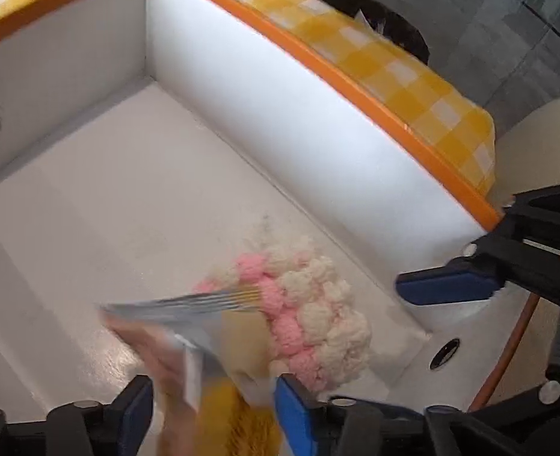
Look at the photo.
<question>Distance of the point at <181, 108> from the lens?</question>
<answer>0.312 m</answer>
<question>At which pixel can you see the box, and how far away, in metres?</question>
<answer><68, 75>, 0.258 m</answer>
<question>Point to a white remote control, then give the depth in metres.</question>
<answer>The camera can't see the white remote control from here.</answer>
